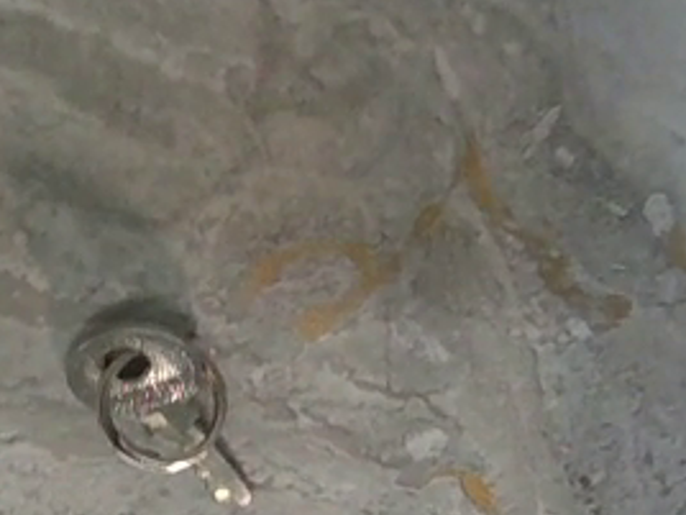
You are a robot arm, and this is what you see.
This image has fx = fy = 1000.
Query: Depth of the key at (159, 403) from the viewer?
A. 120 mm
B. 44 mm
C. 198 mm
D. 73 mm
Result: A
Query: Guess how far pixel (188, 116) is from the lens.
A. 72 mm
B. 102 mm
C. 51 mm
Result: B
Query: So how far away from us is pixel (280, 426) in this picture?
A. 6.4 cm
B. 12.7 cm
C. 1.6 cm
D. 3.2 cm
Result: B
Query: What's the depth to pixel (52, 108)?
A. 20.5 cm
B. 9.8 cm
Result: B
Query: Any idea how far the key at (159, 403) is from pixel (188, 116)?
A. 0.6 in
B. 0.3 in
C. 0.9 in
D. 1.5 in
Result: D
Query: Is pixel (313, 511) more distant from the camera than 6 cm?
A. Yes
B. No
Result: A
